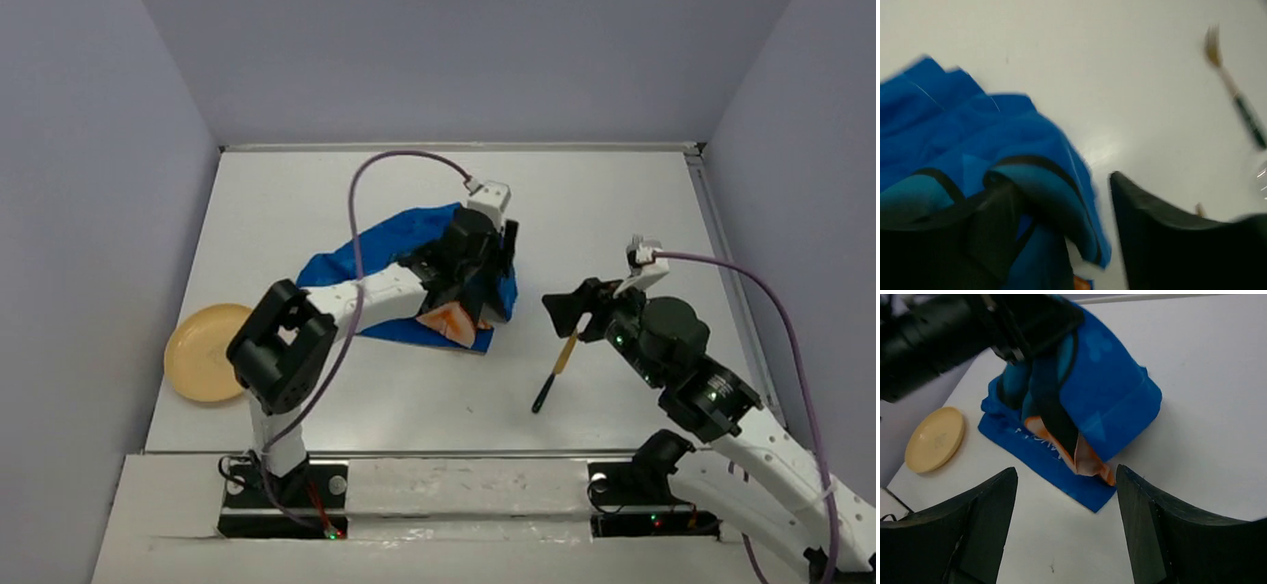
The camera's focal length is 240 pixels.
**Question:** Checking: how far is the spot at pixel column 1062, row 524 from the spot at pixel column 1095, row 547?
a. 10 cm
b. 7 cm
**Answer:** b.

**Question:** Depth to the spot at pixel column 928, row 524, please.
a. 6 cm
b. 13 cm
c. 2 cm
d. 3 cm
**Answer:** a.

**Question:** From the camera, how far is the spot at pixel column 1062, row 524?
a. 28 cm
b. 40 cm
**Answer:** b.

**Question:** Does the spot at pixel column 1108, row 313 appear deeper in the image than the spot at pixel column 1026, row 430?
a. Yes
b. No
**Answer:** a.

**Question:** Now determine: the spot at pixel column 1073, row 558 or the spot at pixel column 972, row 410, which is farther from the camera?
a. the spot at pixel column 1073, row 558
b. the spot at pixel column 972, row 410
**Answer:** b.

